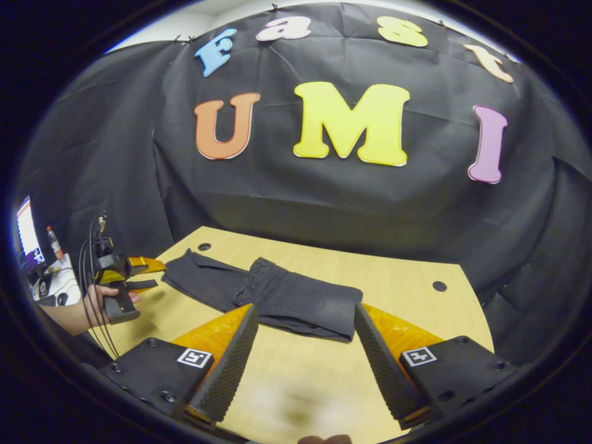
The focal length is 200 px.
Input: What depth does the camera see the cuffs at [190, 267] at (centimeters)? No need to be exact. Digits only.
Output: 58
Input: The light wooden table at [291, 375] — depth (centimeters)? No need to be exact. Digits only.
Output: 27
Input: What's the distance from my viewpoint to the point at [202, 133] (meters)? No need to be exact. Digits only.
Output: 0.66
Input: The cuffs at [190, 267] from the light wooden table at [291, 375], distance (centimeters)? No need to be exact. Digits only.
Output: 49
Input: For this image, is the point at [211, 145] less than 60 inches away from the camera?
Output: Yep
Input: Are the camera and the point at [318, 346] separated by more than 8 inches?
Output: Yep
